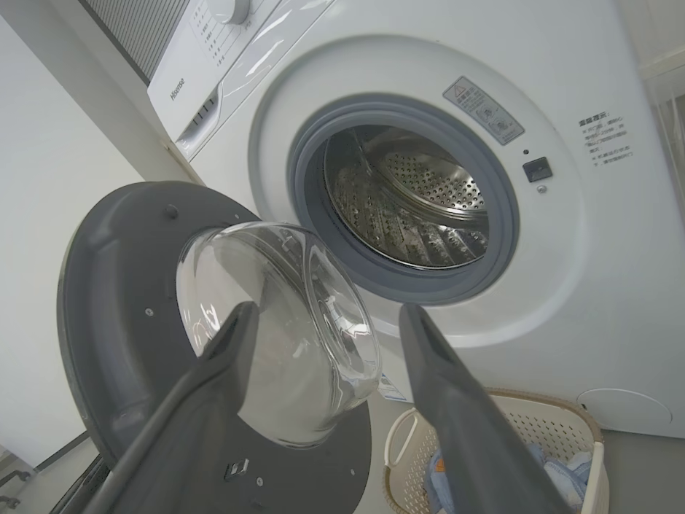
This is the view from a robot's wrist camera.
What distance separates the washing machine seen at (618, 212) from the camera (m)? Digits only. 0.357
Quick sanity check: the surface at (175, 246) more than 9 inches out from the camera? yes
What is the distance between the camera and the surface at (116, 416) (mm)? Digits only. 251
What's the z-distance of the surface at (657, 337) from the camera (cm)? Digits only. 41.7
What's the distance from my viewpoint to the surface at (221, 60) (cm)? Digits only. 48.3
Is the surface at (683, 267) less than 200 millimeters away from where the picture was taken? no
